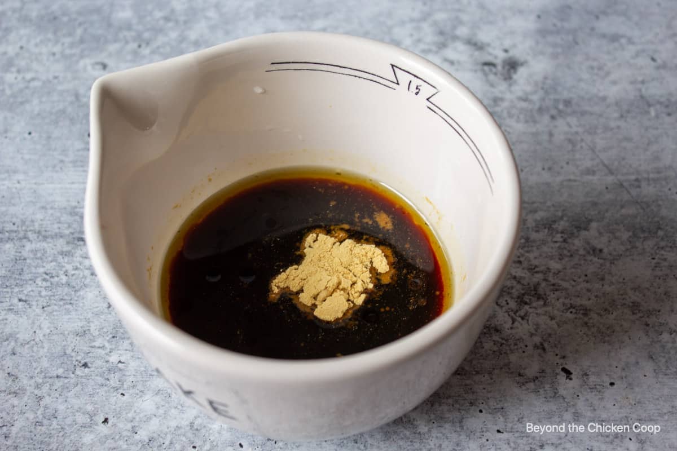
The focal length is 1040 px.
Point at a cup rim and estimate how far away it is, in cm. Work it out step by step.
Pixel: (300, 366)
Edge pixels: (91, 257), (517, 241)
Apparent size = √((517 − 91)² + (257 − 241)²) = 426 px
True size ≈ 10.6 cm
Depth = focal length × true size / apparent size = 1040 × 10.6 / 426 = 25.9 cm
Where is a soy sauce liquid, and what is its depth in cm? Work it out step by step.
Pixel: (273, 244)
Edge pixels: (163, 270), (445, 262)
Apparent size = √((445 − 163)² + (270 − 262)²) = 282 px
True size ≈ 8.9 cm
Depth = focal length × true size / apparent size = 1040 × 8.9 / 282 = 32.8 cm
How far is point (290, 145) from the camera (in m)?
0.353
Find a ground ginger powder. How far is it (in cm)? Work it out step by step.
Pixel: (332, 274)
Edge pixels: (271, 293), (385, 258)
Apparent size = √((385 − 271)² + (293 − 258)²) = 119 px
True size ≈ 3.7 cm
Depth = focal length × true size / apparent size = 1040 × 3.7 / 119 = 32.3 cm
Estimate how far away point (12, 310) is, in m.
0.337
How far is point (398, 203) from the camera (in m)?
0.349
